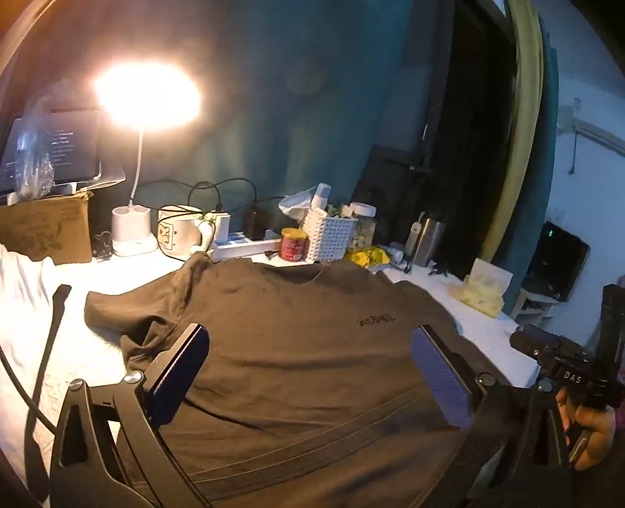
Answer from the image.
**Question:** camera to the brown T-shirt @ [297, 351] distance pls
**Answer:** 28.5 cm

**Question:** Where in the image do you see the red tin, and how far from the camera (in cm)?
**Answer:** [292, 244], 51.0 cm

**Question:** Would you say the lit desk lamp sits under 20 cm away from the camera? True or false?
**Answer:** false

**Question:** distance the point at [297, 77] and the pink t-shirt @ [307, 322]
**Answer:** The camera can't see the pink t-shirt from here.

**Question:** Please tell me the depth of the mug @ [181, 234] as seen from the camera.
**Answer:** 40.7 cm

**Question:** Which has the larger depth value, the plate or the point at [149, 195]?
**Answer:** I can't answer that: there isn't a plate in the photo.

